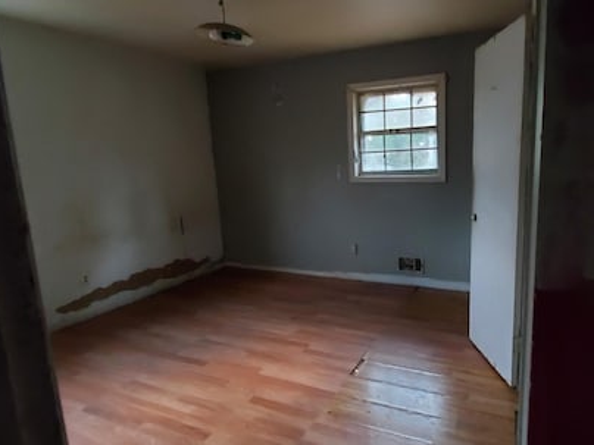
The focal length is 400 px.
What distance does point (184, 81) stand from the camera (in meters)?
4.23

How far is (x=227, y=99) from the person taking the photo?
441cm

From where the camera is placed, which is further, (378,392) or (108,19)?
(108,19)

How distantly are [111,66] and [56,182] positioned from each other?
1.06 metres

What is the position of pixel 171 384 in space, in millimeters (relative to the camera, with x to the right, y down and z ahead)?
(-681, 903, 2379)

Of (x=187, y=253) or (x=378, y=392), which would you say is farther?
(x=187, y=253)

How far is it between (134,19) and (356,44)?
5.61 ft

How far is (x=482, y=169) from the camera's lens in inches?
88.2

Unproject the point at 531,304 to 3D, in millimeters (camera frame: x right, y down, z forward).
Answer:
(596, 210, 942)

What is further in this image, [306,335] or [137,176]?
[137,176]

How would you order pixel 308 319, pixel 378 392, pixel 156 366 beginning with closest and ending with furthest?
pixel 378 392
pixel 156 366
pixel 308 319

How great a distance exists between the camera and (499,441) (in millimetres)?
1613

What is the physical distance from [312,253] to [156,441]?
8.41 feet

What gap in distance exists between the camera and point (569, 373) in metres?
0.85

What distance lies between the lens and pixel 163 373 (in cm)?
251

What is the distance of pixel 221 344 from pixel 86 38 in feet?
8.44

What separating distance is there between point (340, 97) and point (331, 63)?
0.32 meters

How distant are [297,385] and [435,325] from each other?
1.18m

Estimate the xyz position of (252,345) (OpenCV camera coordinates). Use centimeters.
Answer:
(-28, 83, 276)

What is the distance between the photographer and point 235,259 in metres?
4.80

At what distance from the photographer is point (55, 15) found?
2.93 metres

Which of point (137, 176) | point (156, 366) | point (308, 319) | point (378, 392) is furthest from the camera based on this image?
point (137, 176)

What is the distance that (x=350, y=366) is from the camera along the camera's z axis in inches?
93.1
